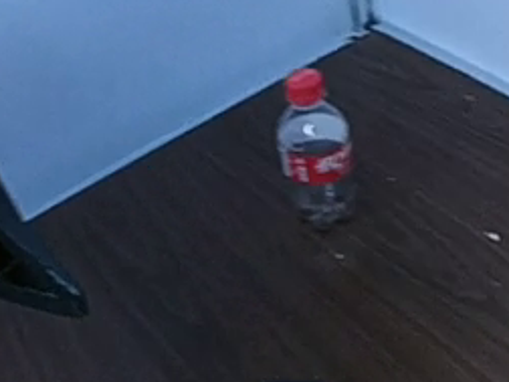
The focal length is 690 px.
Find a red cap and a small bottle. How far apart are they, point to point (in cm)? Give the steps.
Red cap: at (306, 87), depth ~ 56.0 cm
Small bottle: at (314, 144), depth ~ 58.3 cm
Offset in the image plane ~ 4.7 cm
Depth offset = 58.3 - 56.0 = 2.3 cm
Straight-line distance = sqrt(offset in the image plane**2 + depth offset**2) = sqrt(4.7**2 + 2.3**2) = 5.2 cm
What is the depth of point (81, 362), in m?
0.56
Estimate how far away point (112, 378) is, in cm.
54.2
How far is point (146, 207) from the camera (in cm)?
70.8
